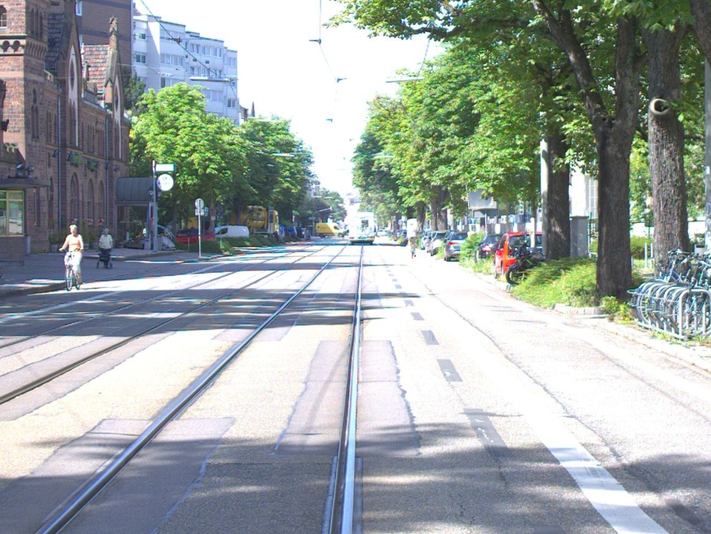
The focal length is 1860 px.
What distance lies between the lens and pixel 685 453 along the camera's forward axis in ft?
40.4

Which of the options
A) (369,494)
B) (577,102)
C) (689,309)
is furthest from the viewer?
(577,102)

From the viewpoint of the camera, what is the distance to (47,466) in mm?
11587

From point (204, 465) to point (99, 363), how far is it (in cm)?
858

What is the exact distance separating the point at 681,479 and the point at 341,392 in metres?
5.78

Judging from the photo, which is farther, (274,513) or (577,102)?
(577,102)

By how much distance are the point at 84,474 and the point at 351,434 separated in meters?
2.62

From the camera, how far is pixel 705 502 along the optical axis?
10.5m

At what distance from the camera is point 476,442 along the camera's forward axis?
13.0m

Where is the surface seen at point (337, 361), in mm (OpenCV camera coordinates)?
(-202, 1023, 20274)

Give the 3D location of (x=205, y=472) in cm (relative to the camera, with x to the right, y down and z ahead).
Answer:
(-91, 124, 1133)

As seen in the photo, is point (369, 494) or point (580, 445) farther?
point (580, 445)

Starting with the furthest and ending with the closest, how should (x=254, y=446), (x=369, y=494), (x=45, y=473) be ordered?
(x=254, y=446), (x=45, y=473), (x=369, y=494)

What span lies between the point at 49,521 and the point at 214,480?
1.51 meters

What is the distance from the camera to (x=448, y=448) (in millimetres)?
12473

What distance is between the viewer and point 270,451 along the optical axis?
40.2 feet

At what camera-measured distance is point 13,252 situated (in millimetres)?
55453

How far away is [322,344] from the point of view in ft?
76.2

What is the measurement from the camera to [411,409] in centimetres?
1513

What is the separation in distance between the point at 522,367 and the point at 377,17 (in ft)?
66.2

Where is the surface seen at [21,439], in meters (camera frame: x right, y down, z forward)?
(-2.33, 1.20, 13.04)

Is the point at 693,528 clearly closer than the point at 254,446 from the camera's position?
Yes

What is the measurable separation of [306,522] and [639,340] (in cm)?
1611
